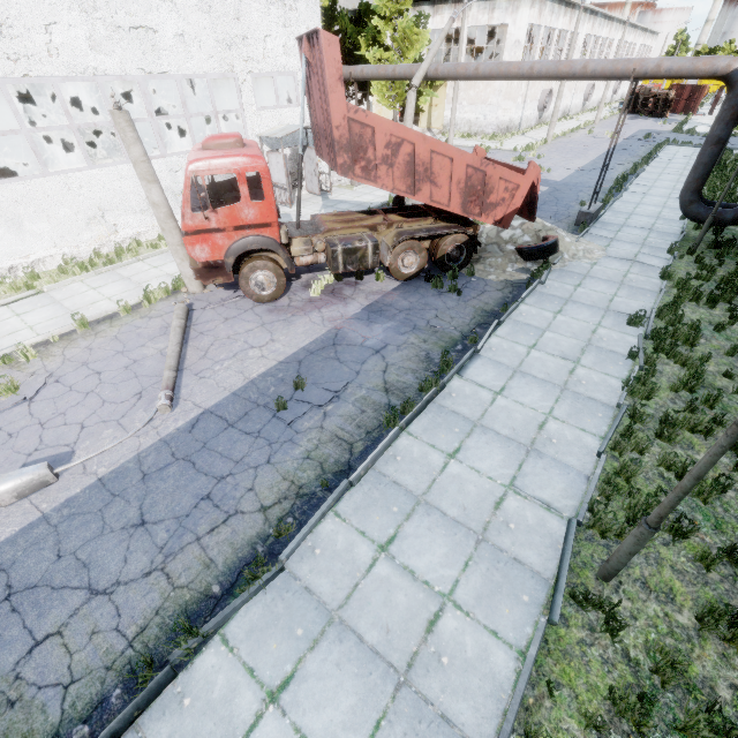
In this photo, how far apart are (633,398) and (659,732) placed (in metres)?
5.35

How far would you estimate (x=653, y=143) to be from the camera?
3127 centimetres

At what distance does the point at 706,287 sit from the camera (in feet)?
36.2

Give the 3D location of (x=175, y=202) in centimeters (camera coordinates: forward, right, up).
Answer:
(1516, -794, 685)

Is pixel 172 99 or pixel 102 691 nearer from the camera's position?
pixel 102 691

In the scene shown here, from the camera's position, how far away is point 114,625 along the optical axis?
14.8 feet

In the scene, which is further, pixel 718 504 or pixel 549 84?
pixel 549 84

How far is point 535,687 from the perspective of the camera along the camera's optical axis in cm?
399

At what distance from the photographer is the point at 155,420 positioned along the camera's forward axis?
23.5 feet

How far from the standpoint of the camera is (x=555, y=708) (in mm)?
3859

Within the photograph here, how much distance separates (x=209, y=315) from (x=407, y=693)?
9.34 meters

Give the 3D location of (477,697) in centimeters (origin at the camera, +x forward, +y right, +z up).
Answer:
(394, 116, -350)

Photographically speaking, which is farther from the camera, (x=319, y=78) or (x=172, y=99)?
(x=172, y=99)

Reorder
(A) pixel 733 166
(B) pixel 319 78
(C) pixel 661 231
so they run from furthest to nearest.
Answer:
(A) pixel 733 166
(C) pixel 661 231
(B) pixel 319 78

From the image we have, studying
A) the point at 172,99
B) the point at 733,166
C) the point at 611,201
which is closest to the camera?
the point at 611,201

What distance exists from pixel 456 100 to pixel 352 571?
35.6 meters

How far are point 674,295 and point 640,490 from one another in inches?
314

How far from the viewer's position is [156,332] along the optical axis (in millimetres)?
9578

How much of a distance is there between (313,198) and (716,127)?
15990mm

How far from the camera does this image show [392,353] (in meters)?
8.73

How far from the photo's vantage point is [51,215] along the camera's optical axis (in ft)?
40.2

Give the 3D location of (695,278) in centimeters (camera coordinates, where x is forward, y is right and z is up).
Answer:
(1145, 1014, 281)

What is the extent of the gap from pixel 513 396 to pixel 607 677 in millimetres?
4504
